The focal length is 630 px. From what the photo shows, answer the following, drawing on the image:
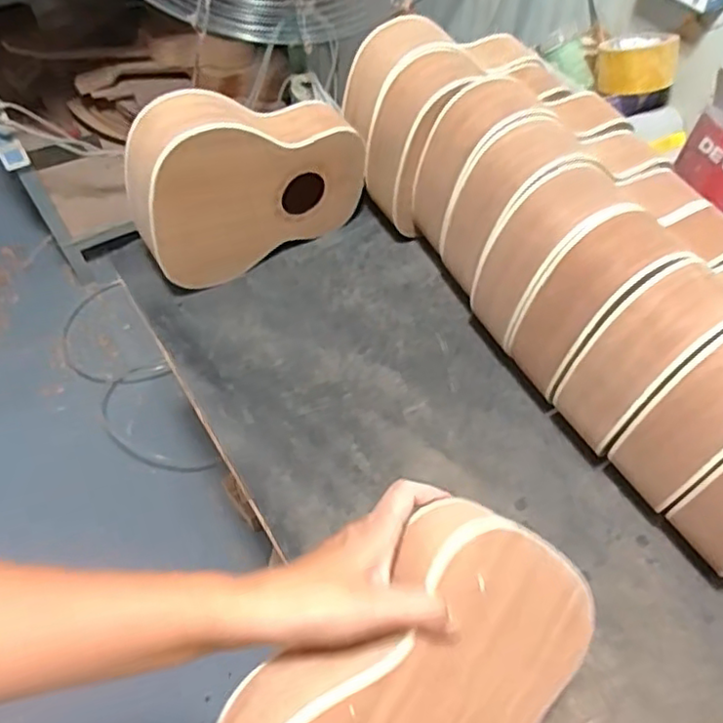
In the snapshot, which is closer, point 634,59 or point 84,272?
point 634,59

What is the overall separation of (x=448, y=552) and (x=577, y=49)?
2.561ft

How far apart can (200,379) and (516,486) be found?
0.364 m

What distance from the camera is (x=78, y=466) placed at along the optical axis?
5.181 feet

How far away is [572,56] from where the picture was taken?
2.908 feet

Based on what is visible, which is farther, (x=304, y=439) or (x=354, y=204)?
(x=354, y=204)

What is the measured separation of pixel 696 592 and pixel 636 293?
0.959ft

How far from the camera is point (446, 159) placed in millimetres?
687

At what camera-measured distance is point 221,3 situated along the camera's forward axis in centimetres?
118.1

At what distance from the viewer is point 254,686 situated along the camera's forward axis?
1.318ft

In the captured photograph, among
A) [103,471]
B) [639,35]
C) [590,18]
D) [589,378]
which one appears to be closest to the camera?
[589,378]

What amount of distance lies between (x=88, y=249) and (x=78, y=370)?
0.357 metres

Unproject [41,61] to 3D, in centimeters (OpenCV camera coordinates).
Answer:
(-84.5, -79.0, 176.2)

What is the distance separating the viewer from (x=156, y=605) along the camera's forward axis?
1.205ft

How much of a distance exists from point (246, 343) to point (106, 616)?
1.367ft

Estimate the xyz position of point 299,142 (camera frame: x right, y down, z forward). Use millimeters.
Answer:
(-68, -240, 716)

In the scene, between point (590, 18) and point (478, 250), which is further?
point (590, 18)

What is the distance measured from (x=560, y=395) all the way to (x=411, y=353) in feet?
0.628

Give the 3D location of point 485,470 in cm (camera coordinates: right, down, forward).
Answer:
(13.2, 11.7, 66.0)

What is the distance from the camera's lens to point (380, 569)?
1.283 feet

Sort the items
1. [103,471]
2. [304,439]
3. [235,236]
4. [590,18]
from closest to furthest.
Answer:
[304,439] < [235,236] < [590,18] < [103,471]

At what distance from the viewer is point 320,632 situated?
368 mm

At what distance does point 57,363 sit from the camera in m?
1.710
